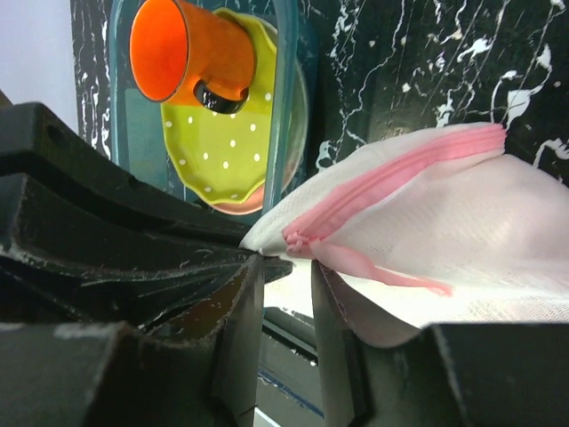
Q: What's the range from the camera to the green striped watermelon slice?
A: I don't see any green striped watermelon slice in this image.
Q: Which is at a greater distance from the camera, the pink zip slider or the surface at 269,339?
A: In terms of distance to the camera, between the pink zip slider and the surface at 269,339 the larger belongs to the surface at 269,339.
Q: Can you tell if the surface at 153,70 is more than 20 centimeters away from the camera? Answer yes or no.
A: Yes
